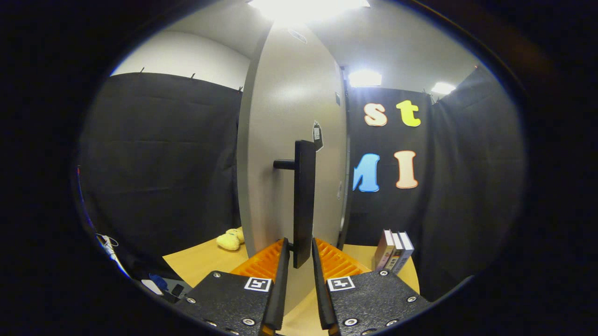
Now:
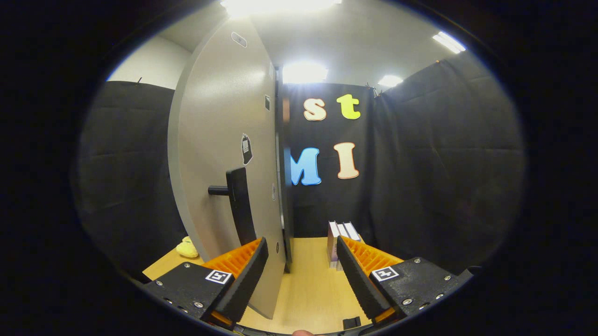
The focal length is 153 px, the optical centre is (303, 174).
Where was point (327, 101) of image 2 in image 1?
[387, 106]
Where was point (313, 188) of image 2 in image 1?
[370, 196]
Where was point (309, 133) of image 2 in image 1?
[370, 138]
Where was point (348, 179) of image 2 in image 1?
[407, 189]
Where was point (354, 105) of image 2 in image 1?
[414, 112]
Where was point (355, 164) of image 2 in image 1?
[415, 174]
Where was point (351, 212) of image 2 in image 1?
[405, 223]
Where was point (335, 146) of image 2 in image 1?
[396, 154]
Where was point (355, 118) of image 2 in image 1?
[415, 125]
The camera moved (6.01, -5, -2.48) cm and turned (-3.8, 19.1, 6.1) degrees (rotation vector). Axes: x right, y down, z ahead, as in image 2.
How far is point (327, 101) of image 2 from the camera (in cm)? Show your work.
Same point in image 1: (387, 106)
Lens distortion: too large to triangulate
Estimated depth ≈ 105.9 cm
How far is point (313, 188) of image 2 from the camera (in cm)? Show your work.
Same point in image 1: (370, 196)
Lens distortion: too large to triangulate
Estimated depth ≈ 105.9 cm
